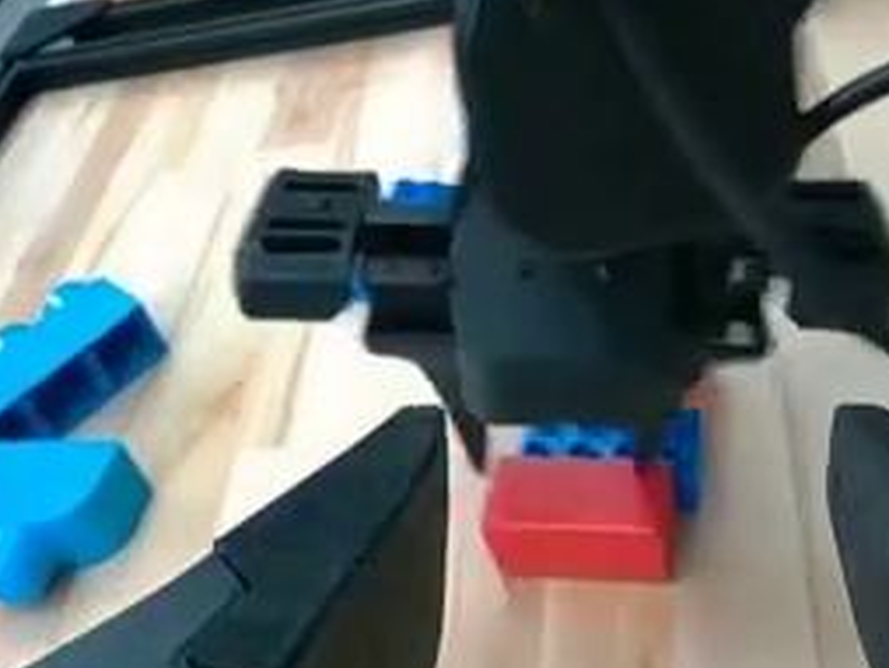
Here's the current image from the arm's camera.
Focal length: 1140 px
Distance (the red block @ (x=579, y=515), the blue block @ (x=57, y=361)): 249 millimetres
length estimate for the red block @ (x=579, y=515): 62 millimetres
viewer distance to the blue block @ (x=57, y=361): 483 millimetres
estimated depth of the red block @ (x=579, y=515): 371 millimetres
